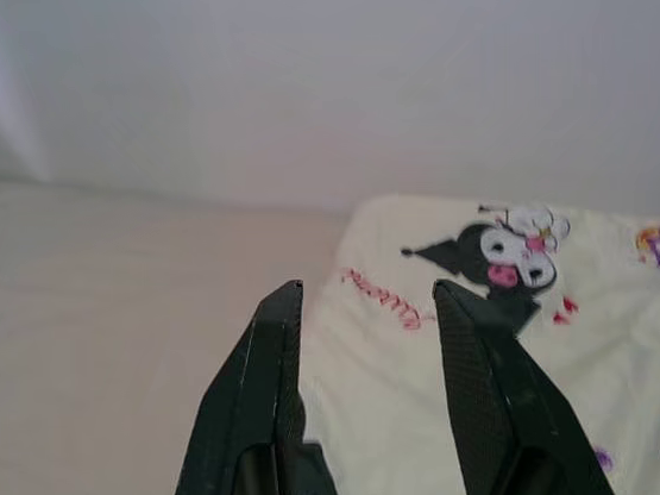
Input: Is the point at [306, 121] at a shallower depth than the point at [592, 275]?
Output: no
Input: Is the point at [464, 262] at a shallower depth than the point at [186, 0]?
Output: yes
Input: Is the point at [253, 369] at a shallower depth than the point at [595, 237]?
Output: yes
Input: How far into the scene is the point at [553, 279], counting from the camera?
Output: approximately 65.1 cm
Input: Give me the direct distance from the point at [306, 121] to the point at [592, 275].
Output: approximately 51.6 cm
